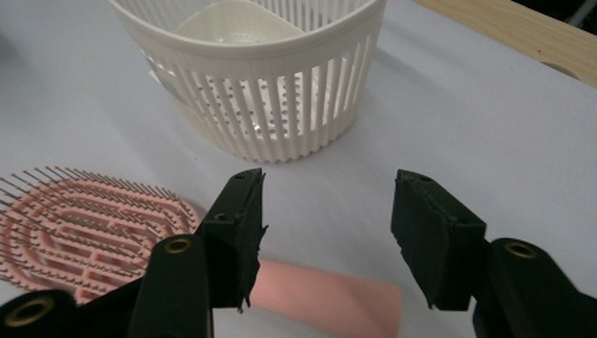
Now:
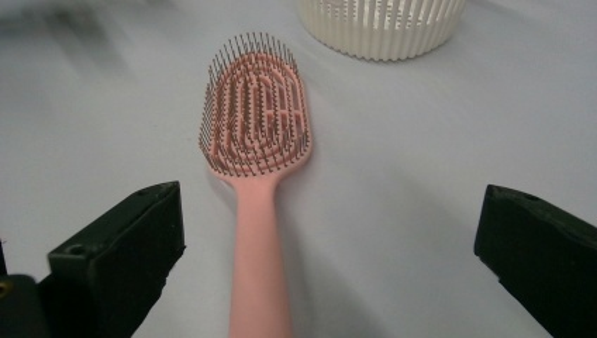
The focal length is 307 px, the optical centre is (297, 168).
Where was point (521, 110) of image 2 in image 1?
hidden
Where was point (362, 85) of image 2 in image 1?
hidden
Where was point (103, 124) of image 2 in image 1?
out of view
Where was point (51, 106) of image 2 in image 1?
out of view
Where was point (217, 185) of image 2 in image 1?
out of view
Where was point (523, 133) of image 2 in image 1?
hidden
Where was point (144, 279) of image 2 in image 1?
on the gripper
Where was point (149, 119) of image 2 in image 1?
out of view
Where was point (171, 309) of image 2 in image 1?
out of view
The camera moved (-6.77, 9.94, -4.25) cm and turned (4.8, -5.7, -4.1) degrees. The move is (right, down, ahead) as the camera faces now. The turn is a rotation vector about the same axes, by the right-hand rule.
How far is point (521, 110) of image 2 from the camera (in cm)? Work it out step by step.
Same point in image 1: hidden, so can't triangulate
Estimated depth ≈ 21.2 cm
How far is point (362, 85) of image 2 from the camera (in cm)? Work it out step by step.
Same point in image 1: hidden, so can't triangulate
Estimated depth ≈ 24.0 cm
